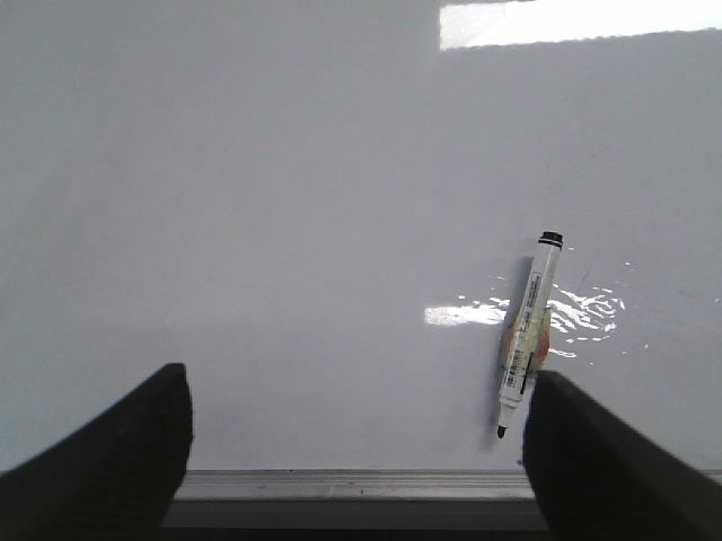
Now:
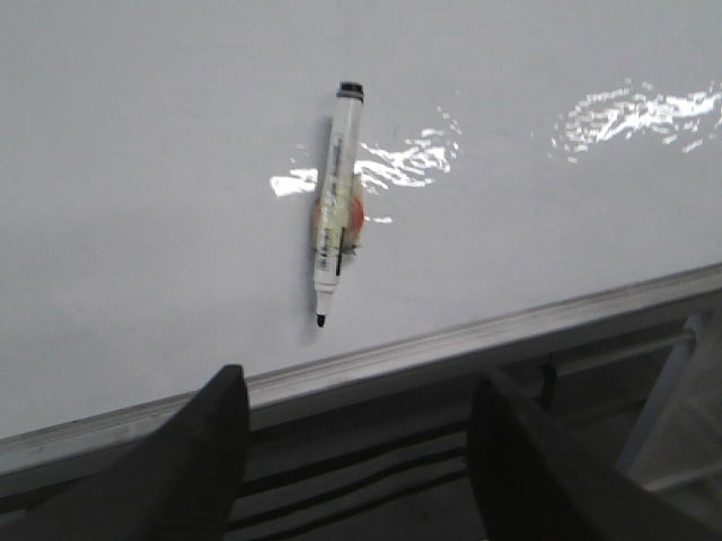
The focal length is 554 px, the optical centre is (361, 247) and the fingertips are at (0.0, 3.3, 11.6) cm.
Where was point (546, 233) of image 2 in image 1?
out of view
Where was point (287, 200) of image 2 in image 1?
[482, 321]
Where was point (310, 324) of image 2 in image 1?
[490, 433]
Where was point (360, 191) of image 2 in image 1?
[548, 324]
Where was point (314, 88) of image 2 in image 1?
[516, 233]
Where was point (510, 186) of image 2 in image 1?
[691, 344]
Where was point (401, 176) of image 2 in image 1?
[586, 318]
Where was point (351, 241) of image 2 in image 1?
[536, 366]
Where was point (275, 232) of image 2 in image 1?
[470, 347]
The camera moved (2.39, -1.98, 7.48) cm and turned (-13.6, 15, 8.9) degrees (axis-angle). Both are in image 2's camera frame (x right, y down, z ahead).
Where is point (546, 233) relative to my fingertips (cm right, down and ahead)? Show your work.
Match in image 1: out of view, so can't triangulate
Depth ~ 35.5 cm
Right of the camera = (x - centre x) * depth / focal length = (546 - 361) * 35.5 / 554 = 11.9 cm
Down from the camera = (y - centre y) * depth / focal length = (233 - 247) * 35.5 / 554 = -0.9 cm
From the fingertips = (right, down, depth) - fingertips = (11.9, -0.9, 35.5) - (0.0, 3.3, 11.6) = (11.9, -4.2, 23.9) cm
If I closed now, would that point be between the fingertips? no
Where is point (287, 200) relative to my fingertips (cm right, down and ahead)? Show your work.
Match in image 1: (482, 321)
Lens distortion: small
With the camera's turn undone = (482, 321) rotated by (13.6, -15, -8.9) degrees = (334, 180)
Disparity in x = 334 - 287 = 47 px
Pixels from centre = 334 - 361 = -27 px
Depth = (focal length * move right - pixels from centre * move ahead) / disparity = (554 * 2.39 - (-27) * 7.48) / 47 = (1324.06 - (-201.96)) / 47 = 1526.02 / 47 = 32.5 cm
Right of the camera = (x - centre x) * depth / focal length = (287 - 361) * 32.5 / 554 = -4.3 cm
Down from the camera = (y - centre y) * depth / focal length = (200 - 247) * 32.5 / 554 = -2.8 cm
From the fingertips = (right, down, depth) - fingertips = (-4.3, -2.8, 32.5) - (0.0, 3.3, 11.6) = (-4.3, -6.1, 20.9) cm
If I closed now, would that point be between the fingertips? no
